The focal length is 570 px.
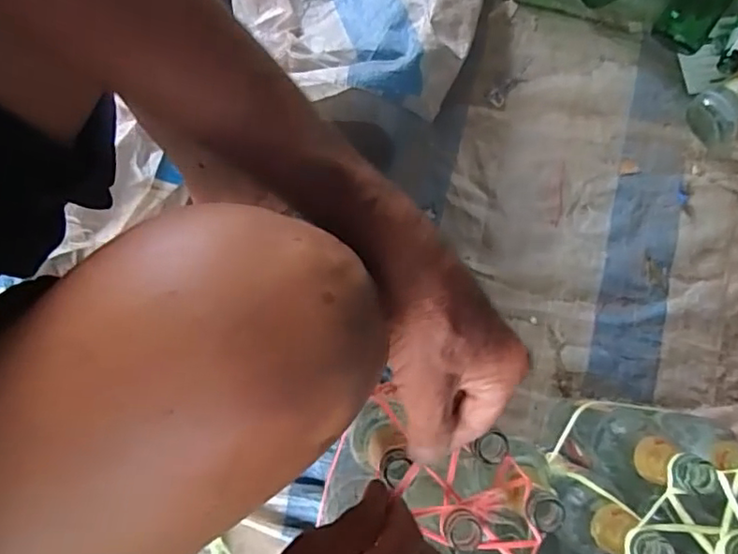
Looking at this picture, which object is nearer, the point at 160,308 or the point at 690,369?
the point at 160,308

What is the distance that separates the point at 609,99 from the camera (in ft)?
2.57

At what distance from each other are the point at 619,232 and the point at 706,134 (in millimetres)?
191

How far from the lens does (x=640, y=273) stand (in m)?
0.73

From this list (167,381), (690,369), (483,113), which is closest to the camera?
(167,381)

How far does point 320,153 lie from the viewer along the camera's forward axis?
0.25m

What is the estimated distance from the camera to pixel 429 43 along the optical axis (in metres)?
0.66

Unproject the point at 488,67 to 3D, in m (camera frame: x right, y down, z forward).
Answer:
(0.170, -0.298, 0.792)

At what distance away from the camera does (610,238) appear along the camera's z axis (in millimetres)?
737

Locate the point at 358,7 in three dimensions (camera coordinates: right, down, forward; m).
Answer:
(-0.015, -0.387, 0.804)

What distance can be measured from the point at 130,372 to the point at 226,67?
0.14 metres

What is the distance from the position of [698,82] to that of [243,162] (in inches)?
30.35

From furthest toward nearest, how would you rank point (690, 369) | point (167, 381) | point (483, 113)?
point (483, 113), point (690, 369), point (167, 381)

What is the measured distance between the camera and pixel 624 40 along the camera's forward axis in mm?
803

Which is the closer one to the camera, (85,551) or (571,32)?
(85,551)

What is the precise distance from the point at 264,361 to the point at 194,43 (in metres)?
0.14

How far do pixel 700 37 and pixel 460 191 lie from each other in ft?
1.39

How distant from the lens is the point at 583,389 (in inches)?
27.49

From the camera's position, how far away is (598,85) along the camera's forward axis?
0.79m

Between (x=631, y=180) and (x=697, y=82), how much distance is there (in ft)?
0.62

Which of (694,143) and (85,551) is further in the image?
(694,143)

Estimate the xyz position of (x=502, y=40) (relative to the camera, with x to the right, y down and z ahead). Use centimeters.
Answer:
(19.4, -34.3, 80.5)

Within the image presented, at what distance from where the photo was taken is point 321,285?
0.19 metres
